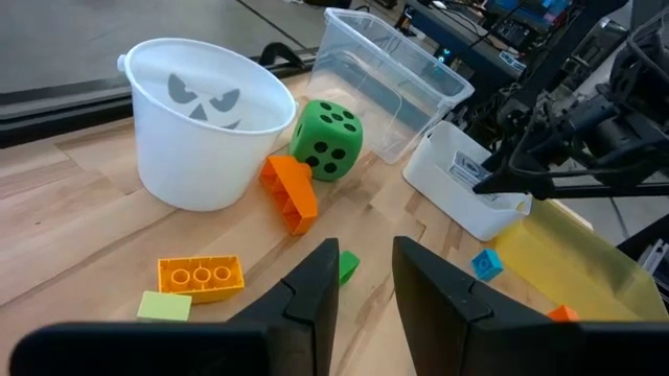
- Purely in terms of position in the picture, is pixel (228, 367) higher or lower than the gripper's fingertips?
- In the picture, pixel (228, 367) appears lower than the gripper's fingertips.
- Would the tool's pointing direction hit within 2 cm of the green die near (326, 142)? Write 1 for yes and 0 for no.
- 0
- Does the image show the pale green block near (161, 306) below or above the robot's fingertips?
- The pale green block near (161, 306) appears below the robot's fingertips in the image.
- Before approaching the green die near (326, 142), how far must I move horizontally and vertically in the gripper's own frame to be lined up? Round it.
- It's 2 cm left and 3 cm down.
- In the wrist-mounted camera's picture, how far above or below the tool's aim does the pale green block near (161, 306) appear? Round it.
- Looks like 10 cm down.
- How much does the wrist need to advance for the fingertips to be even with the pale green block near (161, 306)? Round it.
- 10 cm from the fingertips.
